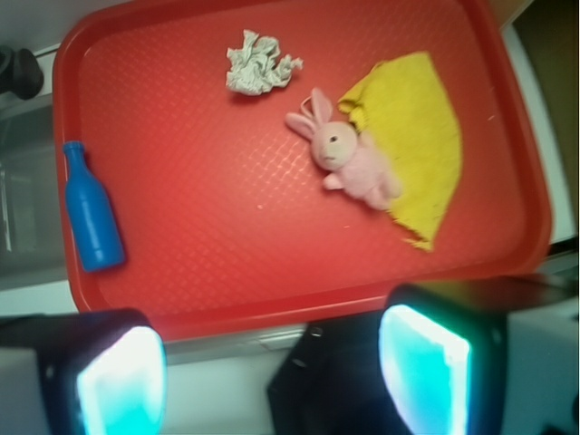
How far off is the spot at pixel (x=368, y=207) from whoever took this picture?
25.2 cm

Report the depth value at the spot at pixel (x=437, y=124).
23.9 cm

Give me the range from the camera to the spot at pixel (x=386, y=209).
24.7 cm

Judging from the image, how far is the spot at pixel (x=437, y=124) from the spot at pixel (x=386, y=209)?
8.1 cm

What's the distance between the spot at pixel (x=294, y=354) and the spot at pixel (x=263, y=186)?
13.9 cm

Range to the spot at pixel (x=294, y=354)?
23.1 cm

